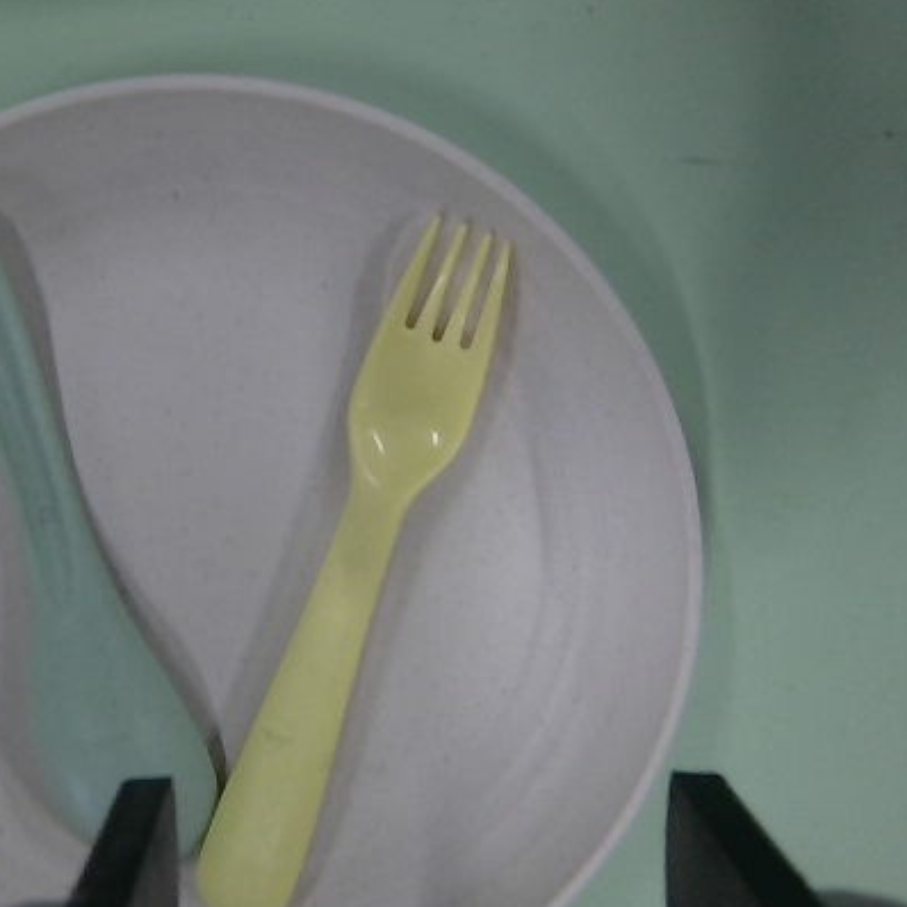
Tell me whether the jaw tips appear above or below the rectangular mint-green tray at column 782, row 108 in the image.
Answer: below
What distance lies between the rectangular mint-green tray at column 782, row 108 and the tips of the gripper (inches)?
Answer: 6.4 inches
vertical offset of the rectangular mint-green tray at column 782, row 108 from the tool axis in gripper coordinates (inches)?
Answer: up: 4.8 inches
